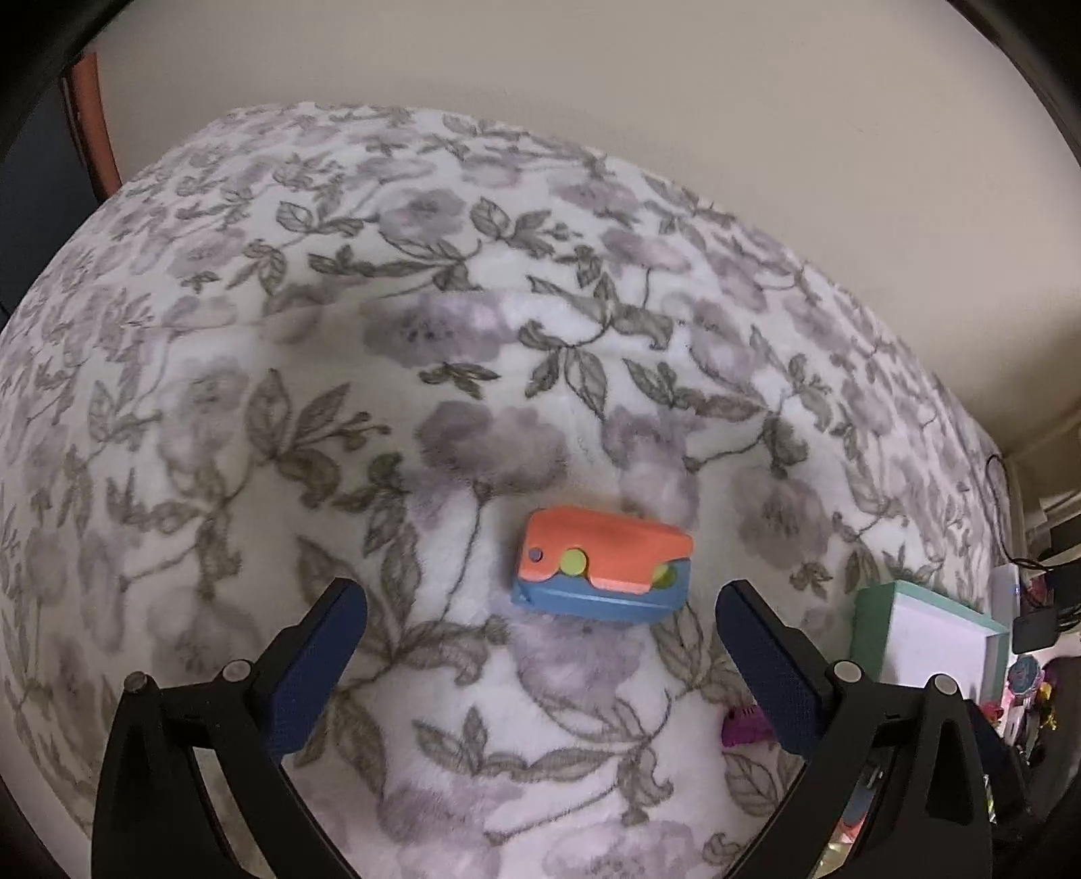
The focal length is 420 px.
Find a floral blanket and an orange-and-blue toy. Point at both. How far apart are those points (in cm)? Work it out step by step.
Floral blanket: pixel (339, 340), depth ~ 18.5 cm
Orange-and-blue toy: pixel (583, 562), depth ~ 14.9 cm
Offset in the image plane ~ 15.2 cm
Depth offset = 18.5 - 14.9 = 3.6 cm
Distance = sqrt(offset in the image plane**2 + depth offset**2) = sqrt(15.2**2 + 3.6**2) = 15.6 cm
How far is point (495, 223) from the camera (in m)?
0.240
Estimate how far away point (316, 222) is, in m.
0.219
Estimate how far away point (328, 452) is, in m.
0.166
